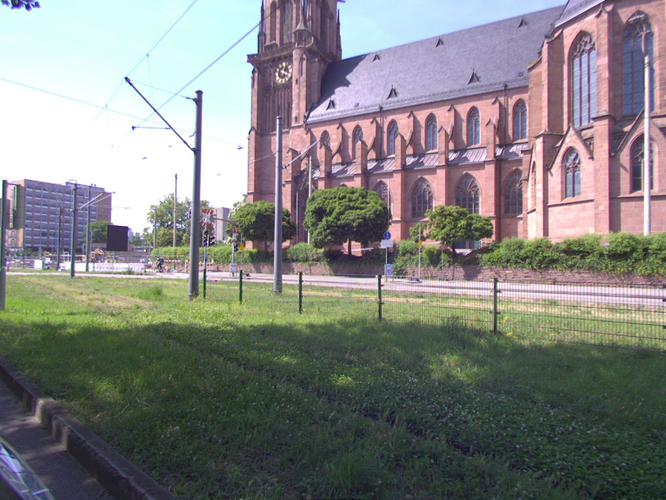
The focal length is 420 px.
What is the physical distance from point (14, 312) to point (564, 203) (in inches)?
1348

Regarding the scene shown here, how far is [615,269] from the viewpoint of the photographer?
24376 millimetres

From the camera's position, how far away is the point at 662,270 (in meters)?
22.9

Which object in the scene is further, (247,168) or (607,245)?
(247,168)

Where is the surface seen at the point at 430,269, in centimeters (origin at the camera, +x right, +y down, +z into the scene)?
(755, 145, 3216)

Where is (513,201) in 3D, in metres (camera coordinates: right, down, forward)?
(18.68, -4.91, 42.68)

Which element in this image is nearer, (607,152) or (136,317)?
(136,317)

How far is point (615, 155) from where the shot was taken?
2924 cm

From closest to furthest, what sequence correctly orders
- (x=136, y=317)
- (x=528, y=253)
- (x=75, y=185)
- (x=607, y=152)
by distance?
(x=136, y=317)
(x=528, y=253)
(x=607, y=152)
(x=75, y=185)

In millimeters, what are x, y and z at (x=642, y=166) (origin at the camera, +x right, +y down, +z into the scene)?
(21593, -5638, 28732)

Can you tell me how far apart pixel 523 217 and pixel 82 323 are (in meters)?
41.5

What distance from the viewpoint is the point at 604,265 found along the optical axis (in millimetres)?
24695

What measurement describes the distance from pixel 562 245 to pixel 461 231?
6591 mm

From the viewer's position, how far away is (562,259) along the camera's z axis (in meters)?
26.2

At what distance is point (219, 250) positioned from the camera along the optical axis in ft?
166

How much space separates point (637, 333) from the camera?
828 centimetres

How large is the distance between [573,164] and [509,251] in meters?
9.78

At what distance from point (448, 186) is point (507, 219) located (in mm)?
7117

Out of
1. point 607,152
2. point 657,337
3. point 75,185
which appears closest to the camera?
point 657,337

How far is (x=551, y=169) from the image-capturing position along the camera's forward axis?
3331 cm

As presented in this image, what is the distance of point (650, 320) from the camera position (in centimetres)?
1062

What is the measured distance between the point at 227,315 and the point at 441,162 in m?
38.6

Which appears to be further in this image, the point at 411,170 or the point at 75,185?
the point at 411,170
